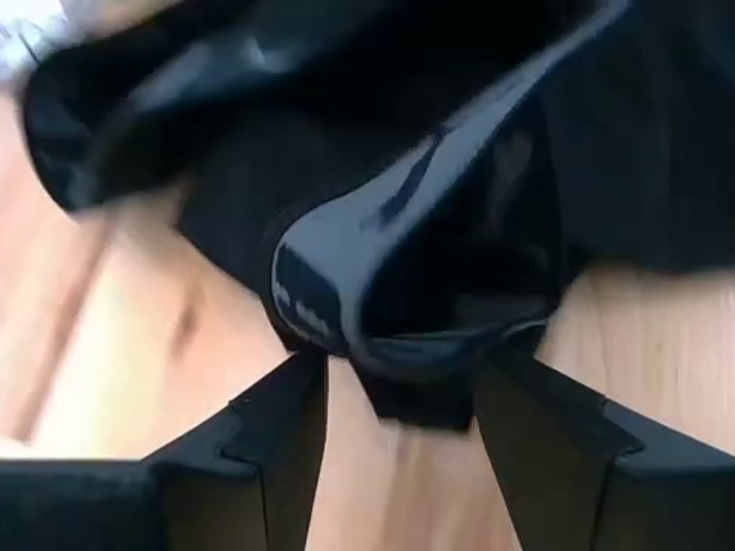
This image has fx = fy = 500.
Need depth of point (137, 438) from the camera. -> 165 millimeters
closer one? point (100, 349) / point (656, 54) -> point (656, 54)
Which is nearest the camera out of point (571, 202) and point (265, 380)? -> point (265, 380)
camera to point (637, 77) distance pls -> 147 millimeters
